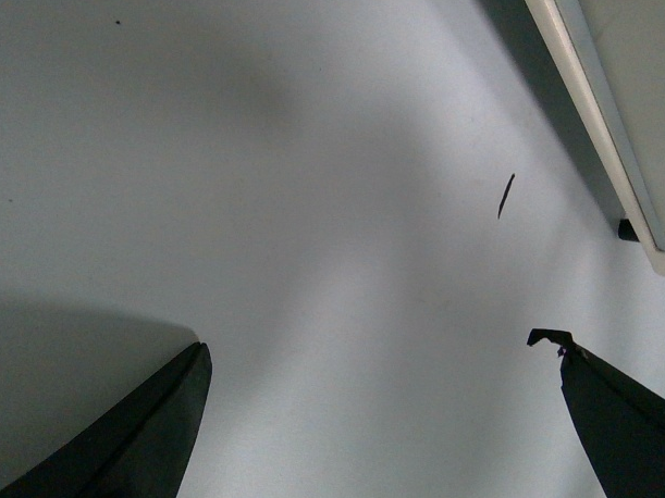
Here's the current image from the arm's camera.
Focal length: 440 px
In the real scene, pixel (245, 209) and pixel (49, 72) are separated by 0.047 m, point to point.
Along the camera's viewing axis, pixel (180, 193) is 0.096 m out.
Measured from the camera, pixel (49, 72) is 0.078 m away.
Comparing how far pixel (473, 297) and pixel (245, 209) are from the camera, the nearer is pixel (245, 209).
Comparing how far pixel (473, 231) and pixel (173, 223) are from the camera, the nearer is pixel (173, 223).
